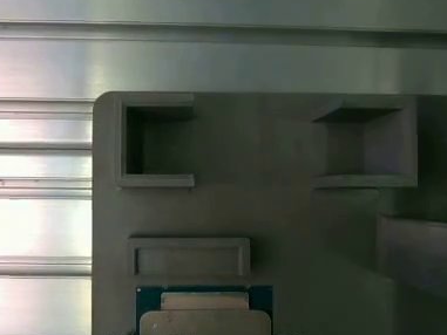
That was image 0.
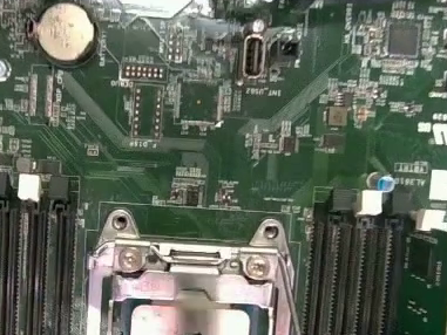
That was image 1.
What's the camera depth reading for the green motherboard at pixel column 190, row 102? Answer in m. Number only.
0.172
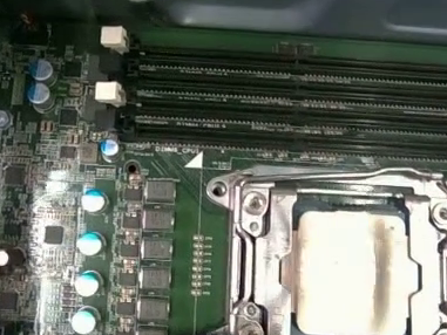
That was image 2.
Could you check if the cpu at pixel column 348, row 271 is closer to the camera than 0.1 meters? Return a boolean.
false
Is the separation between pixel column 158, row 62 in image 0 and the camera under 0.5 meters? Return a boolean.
true
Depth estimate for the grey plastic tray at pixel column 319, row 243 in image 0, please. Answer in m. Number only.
0.233
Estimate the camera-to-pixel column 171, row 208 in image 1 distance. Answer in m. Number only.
0.172
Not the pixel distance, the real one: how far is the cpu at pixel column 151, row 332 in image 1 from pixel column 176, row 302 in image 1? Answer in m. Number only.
0.014
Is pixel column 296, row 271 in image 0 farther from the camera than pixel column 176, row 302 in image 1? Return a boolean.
true
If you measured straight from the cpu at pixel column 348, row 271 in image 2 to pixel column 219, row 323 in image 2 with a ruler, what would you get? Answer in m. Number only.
0.050
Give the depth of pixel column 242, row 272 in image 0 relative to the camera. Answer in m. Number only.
0.216
